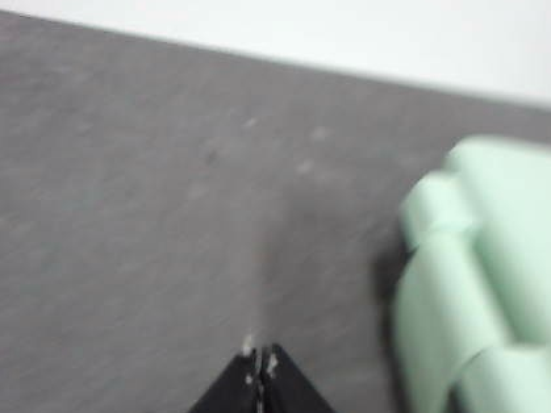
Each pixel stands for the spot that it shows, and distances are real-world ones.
The straight-line distance between point x=237, y=308 and point x=3, y=345 is 11.6 cm.
From the viewpoint, point x=339, y=96 is farther than point x=533, y=220 by approximately 37.1 cm.
Comparing point x=330, y=275 and point x=251, y=88, the more distant object is point x=251, y=88.
